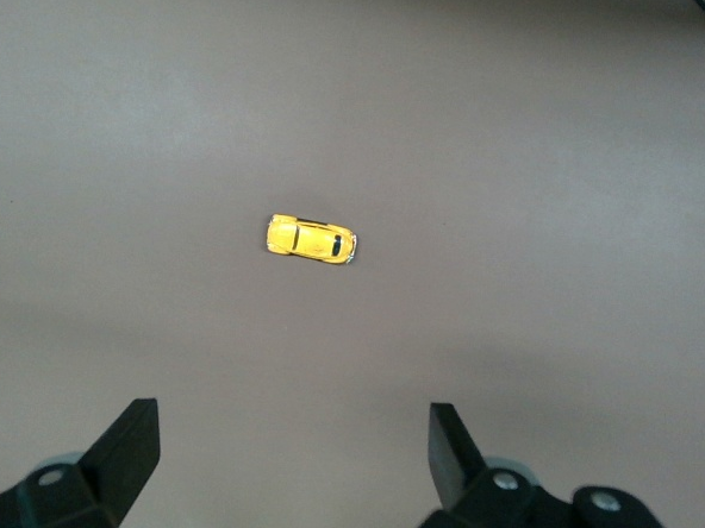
Query: Is 90 cm more than the distance from the fingertips to the yellow beetle car at <292, 236>? Return a boolean.
Result: True
